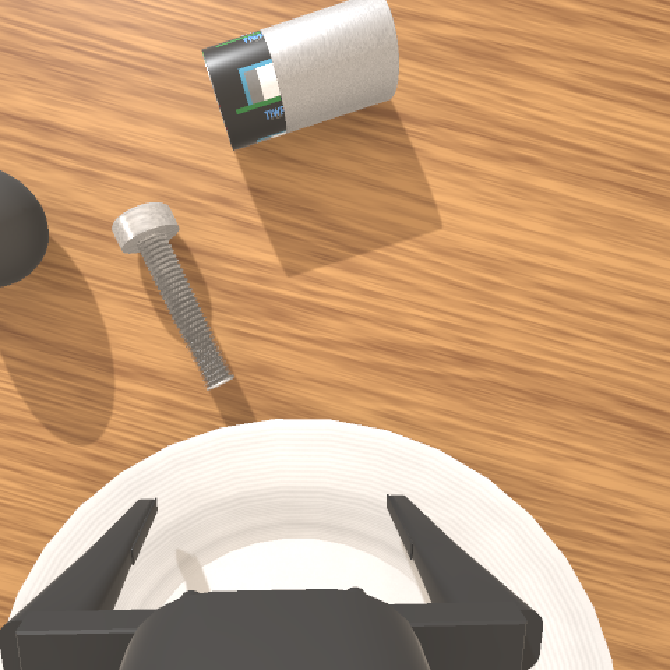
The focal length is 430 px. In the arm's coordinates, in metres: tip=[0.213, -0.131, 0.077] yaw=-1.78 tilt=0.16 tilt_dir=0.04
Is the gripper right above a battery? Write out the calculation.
Battery: pixel (304, 70)
Spot straight below the gripper: (273, 492)
Gap right in the image ≈ 0.012 m
Gap up in the image ≈ 0.145 m
Image right, in the arm's axes = (cos(yaw), sin(yaw)) = (cos(-1.78), sin(-1.78)) = (-0.208, -0.978)
Image up, in the arm's axes = (-sin(yaw), cos(yaw)) = (0.978, -0.208)
Move = gap right * image right + gap up * image up = 0.012 * (-0.208, -0.978) + 0.145 * (0.978, -0.208) = (0.139, -0.042) m
Target = tip + move = (0.213, -0.131) + (0.139, -0.042) = (0.352, -0.173) m
Distance to move = sqrt(0.139^2 + (-0.042)^2) = 0.145 m
Lined up (within 0.02 m)? 0.145 >= 0.02, so no
